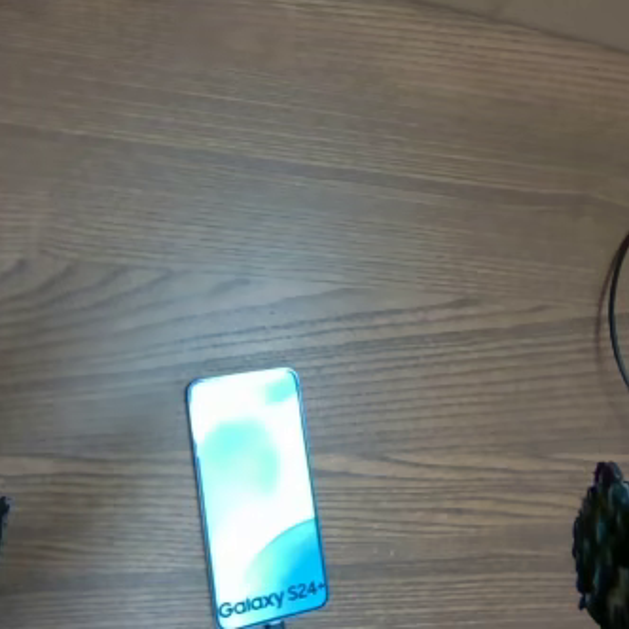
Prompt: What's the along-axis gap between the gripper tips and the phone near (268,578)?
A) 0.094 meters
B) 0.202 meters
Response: B

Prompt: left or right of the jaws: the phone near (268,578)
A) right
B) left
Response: B

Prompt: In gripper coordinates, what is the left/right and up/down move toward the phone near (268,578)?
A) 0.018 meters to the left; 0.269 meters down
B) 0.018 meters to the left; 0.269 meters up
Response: A

